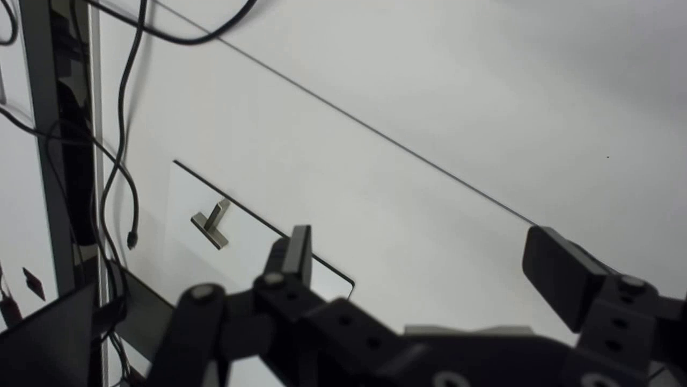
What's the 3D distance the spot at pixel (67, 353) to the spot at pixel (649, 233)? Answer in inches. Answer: 28.9in
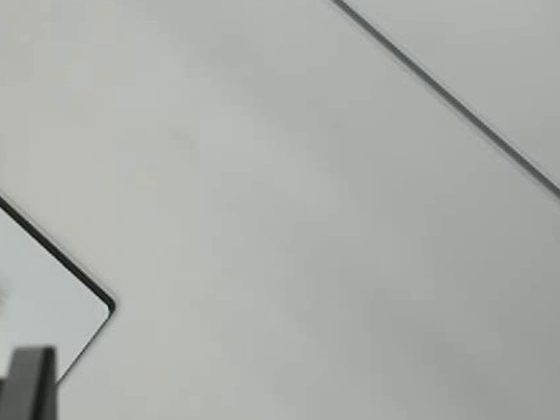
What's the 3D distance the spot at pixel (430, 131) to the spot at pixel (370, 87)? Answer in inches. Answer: 1.1in
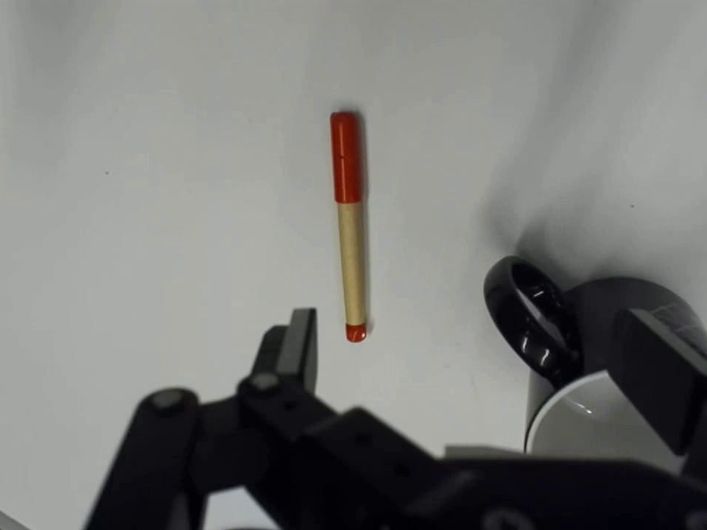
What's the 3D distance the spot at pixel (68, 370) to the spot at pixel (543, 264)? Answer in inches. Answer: 14.7in
